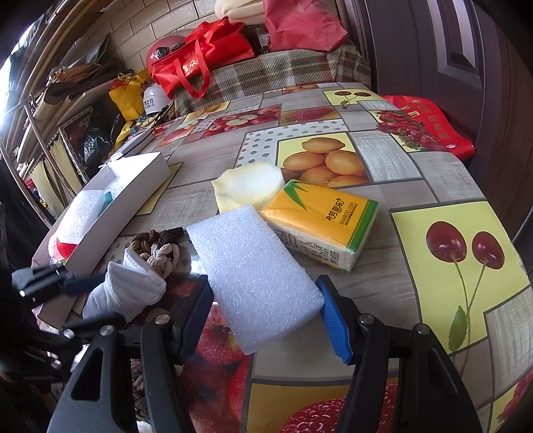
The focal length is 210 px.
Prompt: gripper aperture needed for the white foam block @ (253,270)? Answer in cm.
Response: about 4.7 cm

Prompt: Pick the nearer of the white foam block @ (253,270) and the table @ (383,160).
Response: the white foam block

